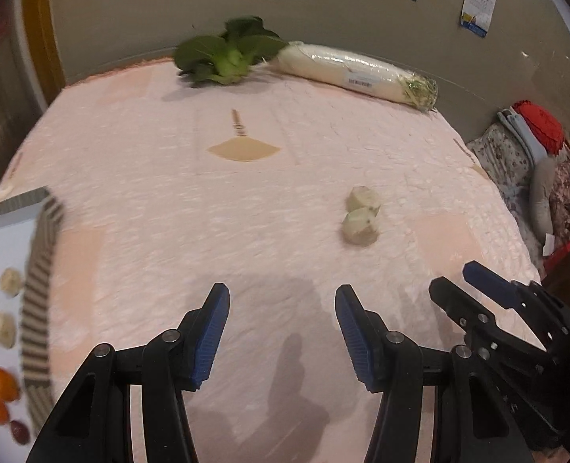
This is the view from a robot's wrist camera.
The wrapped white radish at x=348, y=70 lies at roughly 13 in from the camera.
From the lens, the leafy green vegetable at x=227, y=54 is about 11 in away.
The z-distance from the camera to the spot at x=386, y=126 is 13 in.
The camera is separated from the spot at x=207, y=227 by 8 in.
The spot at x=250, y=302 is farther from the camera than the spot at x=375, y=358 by 4 in.
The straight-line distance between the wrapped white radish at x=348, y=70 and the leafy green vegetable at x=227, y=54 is 8 in.
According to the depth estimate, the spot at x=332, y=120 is 12 in from the camera.
